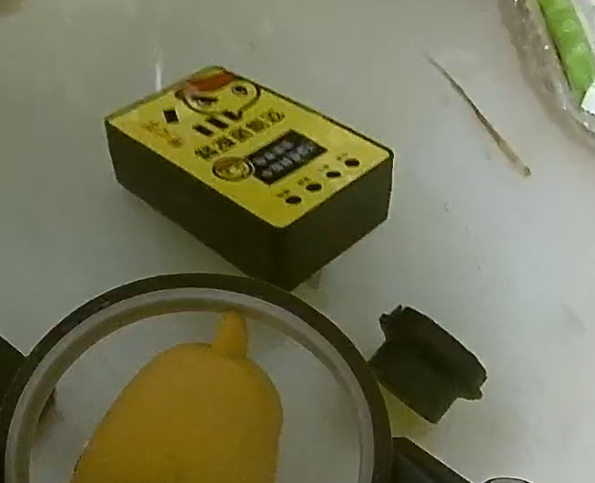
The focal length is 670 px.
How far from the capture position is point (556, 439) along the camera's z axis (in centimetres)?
23.1

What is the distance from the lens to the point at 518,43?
1.178 feet

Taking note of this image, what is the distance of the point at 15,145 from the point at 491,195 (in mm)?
198

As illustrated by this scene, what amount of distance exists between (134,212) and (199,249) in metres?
0.028

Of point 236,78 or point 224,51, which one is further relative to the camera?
point 224,51

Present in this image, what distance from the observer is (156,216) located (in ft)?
0.795

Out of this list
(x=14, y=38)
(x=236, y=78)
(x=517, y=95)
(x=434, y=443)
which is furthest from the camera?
(x=517, y=95)

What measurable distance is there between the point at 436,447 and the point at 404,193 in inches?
4.14

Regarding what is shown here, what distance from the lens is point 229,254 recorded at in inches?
8.27

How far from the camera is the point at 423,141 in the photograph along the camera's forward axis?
29.7 cm

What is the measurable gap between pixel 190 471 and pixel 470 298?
0.543ft

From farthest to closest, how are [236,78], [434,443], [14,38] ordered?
1. [14,38]
2. [236,78]
3. [434,443]

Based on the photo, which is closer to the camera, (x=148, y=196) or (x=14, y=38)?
(x=148, y=196)

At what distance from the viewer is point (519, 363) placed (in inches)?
9.63

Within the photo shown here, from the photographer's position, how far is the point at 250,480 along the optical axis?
11.8cm

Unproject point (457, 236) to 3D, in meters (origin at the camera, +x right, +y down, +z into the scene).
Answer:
(0.065, -0.003, 0.271)

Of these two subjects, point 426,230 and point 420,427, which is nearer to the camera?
point 420,427

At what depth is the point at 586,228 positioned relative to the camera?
29.3 cm

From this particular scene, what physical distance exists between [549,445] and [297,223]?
127 mm

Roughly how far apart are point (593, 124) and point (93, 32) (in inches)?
9.47

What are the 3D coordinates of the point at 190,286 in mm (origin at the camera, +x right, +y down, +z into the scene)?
(-23, 10, 146)

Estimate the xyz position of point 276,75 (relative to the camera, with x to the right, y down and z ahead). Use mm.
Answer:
(-8, -74, 299)

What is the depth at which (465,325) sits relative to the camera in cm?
24.8
